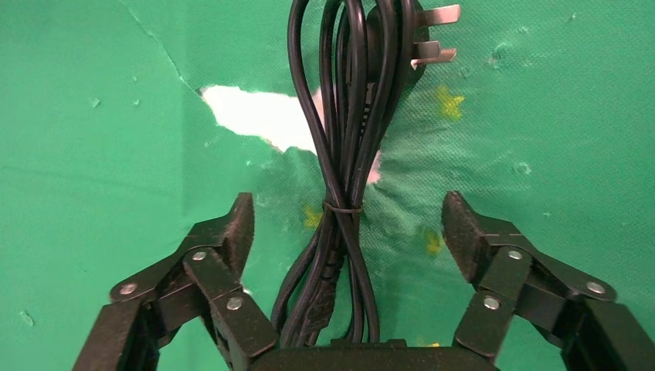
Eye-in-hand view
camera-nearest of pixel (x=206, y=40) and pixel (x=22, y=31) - pixel (x=206, y=40)
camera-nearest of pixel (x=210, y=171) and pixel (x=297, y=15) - pixel (x=297, y=15)
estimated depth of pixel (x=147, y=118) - 0.201 m
